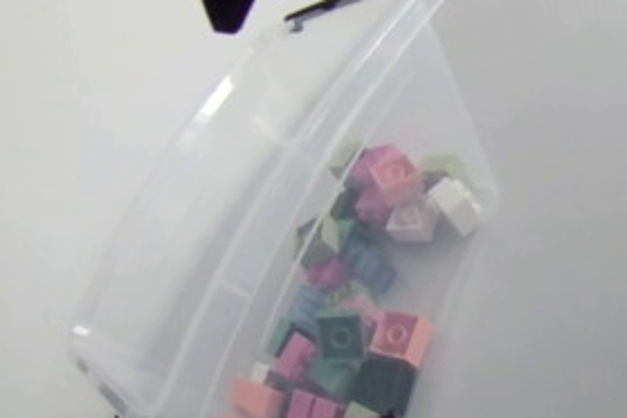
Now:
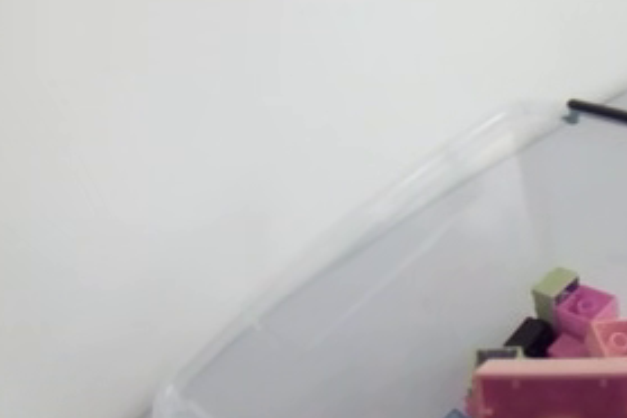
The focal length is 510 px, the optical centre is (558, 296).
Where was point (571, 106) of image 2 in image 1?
[290, 19]
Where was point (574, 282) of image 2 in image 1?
[360, 148]
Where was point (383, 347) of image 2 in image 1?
[215, 249]
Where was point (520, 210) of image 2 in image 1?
[291, 111]
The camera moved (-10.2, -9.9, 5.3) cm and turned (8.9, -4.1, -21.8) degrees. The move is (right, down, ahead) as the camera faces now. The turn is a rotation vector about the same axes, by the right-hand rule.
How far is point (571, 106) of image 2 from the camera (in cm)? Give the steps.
Match in image 1: (290, 19)
Lens distortion: too large to triangulate
Depth by eye ≈ 28.2 cm
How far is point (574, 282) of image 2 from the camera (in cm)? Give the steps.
Match in image 1: (360, 148)
Lens distortion: too large to triangulate
Depth by eye ≈ 36.4 cm
